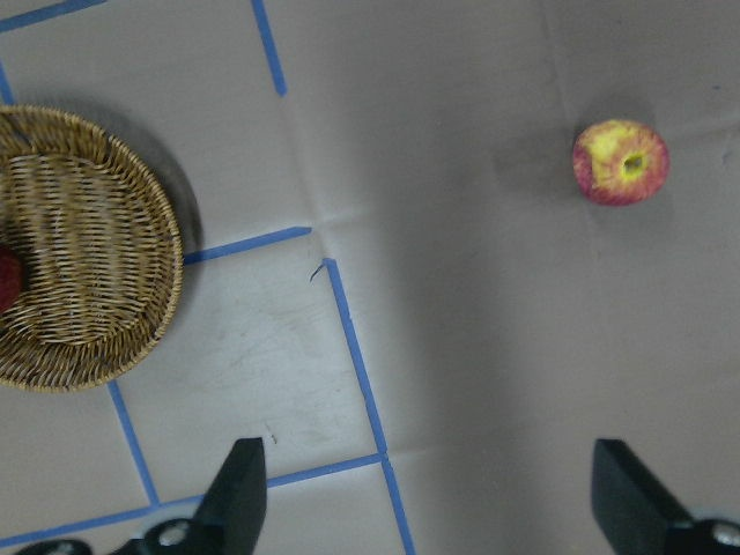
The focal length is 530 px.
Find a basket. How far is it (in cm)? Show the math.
Location: (88, 222)
Opposite edges: (91, 123), (91, 386)
Span in pixels = 386 − 123 = 263 px
True span ≈ 22.8 cm
Distance from the camera = focal length × true span / span in pixels = 530 × 22.8 / 263 = 45.9 cm
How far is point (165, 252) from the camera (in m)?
0.471
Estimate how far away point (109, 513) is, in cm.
53.6
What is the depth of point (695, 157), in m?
0.477
